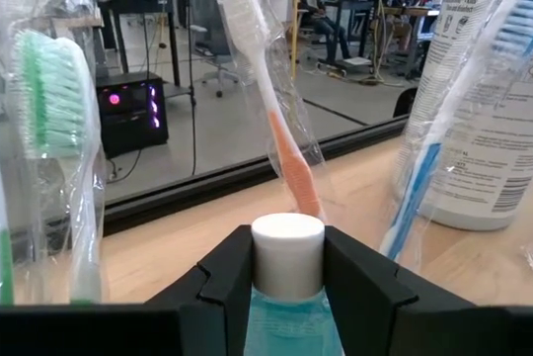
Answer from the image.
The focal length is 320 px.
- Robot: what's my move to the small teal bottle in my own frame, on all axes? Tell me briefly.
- Approximately 2 millimeters to the right, 26 millimeters down and 15 millimeters back.
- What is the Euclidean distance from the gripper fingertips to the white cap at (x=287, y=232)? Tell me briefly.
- Around 15 millimeters, I'd say.
